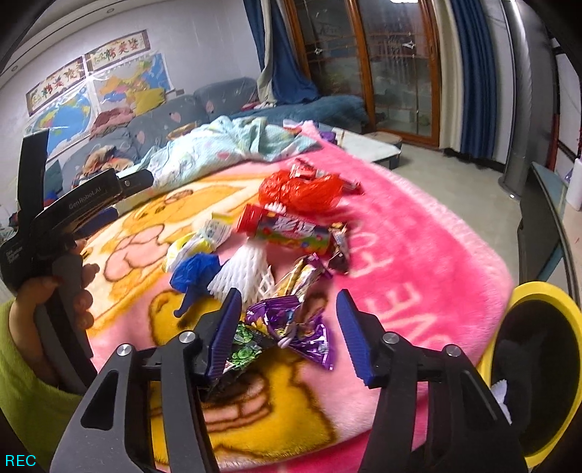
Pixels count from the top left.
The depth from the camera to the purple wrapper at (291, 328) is 157 mm.
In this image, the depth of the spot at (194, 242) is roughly 263 mm.
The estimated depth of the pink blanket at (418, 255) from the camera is 213 mm.
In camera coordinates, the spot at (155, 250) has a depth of 318 mm.
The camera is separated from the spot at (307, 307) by 196 mm.
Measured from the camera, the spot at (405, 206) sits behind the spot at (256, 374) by 125 mm.
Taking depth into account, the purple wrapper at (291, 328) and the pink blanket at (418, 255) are 158 mm apart.
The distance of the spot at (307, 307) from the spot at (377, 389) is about 96 mm.
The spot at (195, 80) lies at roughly 2285 mm from the camera.
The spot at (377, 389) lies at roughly 128 mm from the camera.
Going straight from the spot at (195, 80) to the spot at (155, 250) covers 3128 mm.
